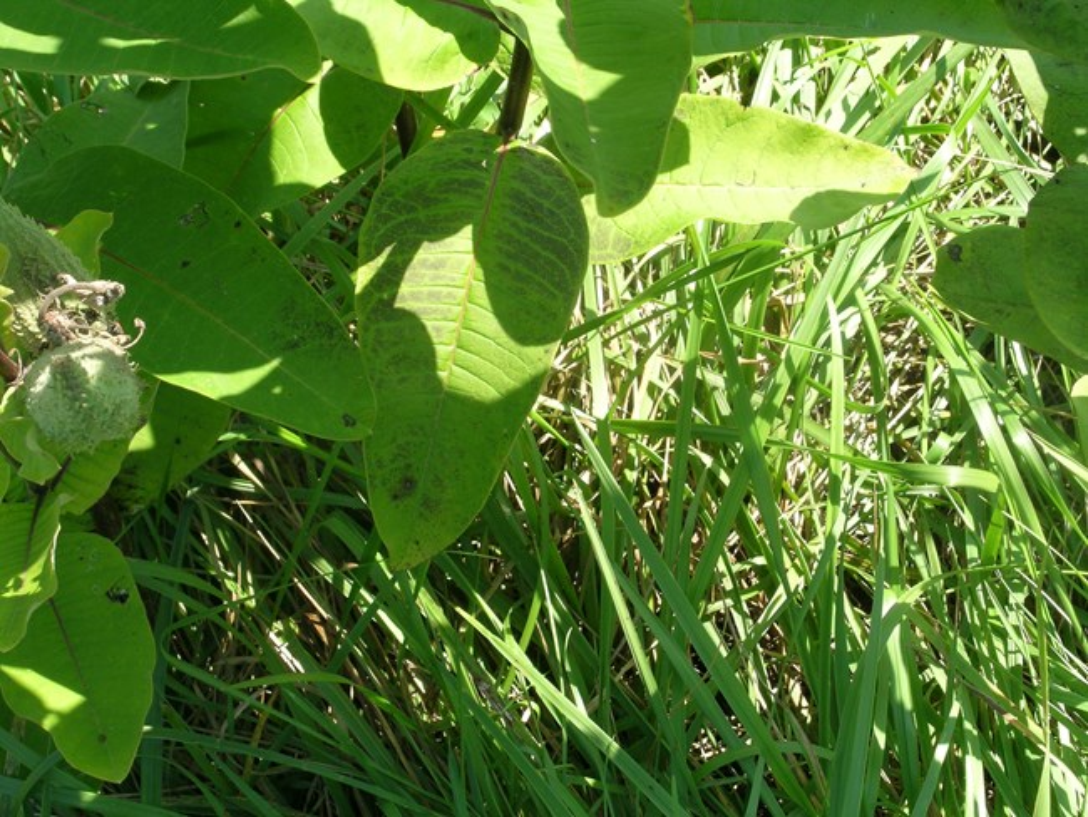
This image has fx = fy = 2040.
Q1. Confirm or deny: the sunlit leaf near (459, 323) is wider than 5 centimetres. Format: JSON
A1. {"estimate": true}

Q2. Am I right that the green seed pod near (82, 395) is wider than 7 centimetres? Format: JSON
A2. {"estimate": false}

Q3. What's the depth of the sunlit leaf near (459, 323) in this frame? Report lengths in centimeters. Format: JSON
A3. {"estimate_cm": 68.6}

